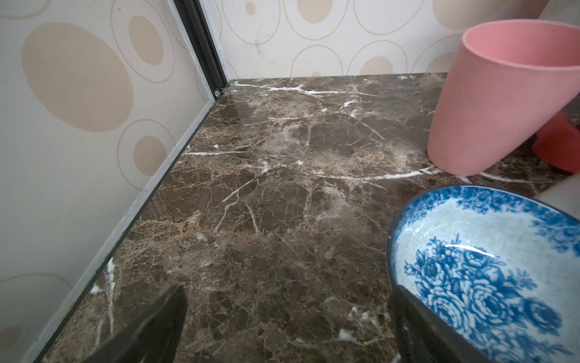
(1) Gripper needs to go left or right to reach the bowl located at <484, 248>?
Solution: right
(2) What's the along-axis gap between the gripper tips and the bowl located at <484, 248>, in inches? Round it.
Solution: roughly 2 inches
